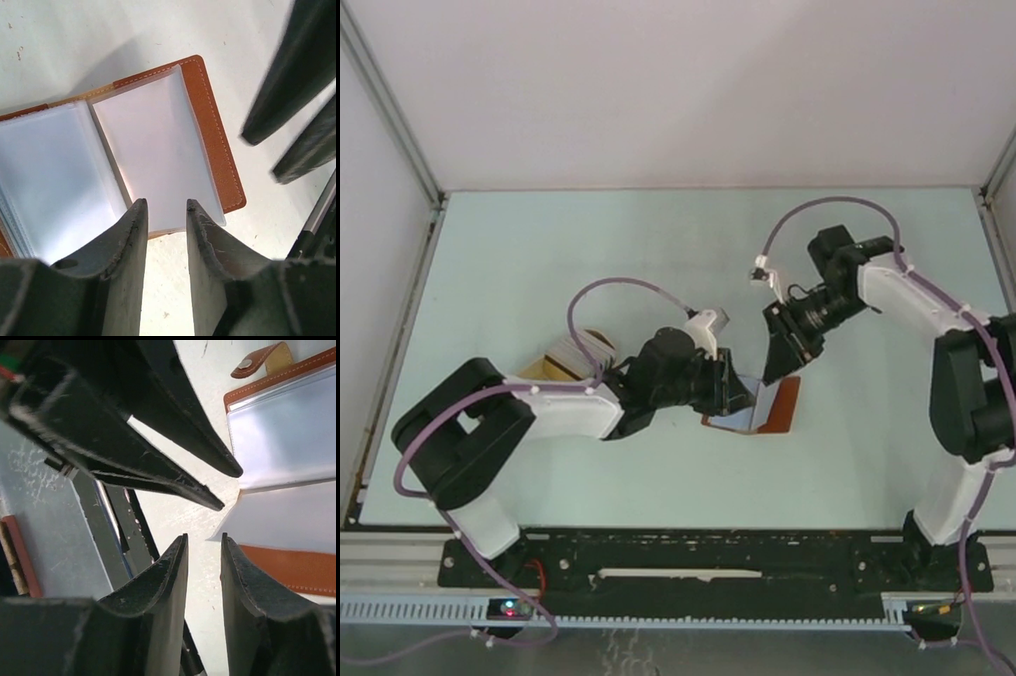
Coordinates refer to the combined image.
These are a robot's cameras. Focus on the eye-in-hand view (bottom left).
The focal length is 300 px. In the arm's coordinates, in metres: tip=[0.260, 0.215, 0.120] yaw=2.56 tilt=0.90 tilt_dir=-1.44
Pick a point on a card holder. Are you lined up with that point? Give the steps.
Card holder: pixel (327, 574)
Spot straight below the gripper: (272, 512)
Error right in the image ~ 0.043 m
Error up in the image ~ -0.028 m
Image right, in the arm's axes = (cos(yaw), sin(yaw)) = (cos(2.56), sin(2.56)) = (-0.836, 0.549)
Image up, in the arm's axes = (-sin(yaw), cos(yaw)) = (-0.549, -0.836)
Move = error right * image right + error up * image up = 0.043 * (-0.836, 0.549) + (-0.028) * (-0.549, -0.836) = (-0.021, 0.047) m
Goal = tip + move = (0.260, 0.215) + (-0.021, 0.047) = (0.239, 0.262) m
Distance to move = sqrt((-0.021)**2 + 0.047**2) = 0.051 m
Lined up (within 0.02 m)? 0.051 >= 0.02, so no
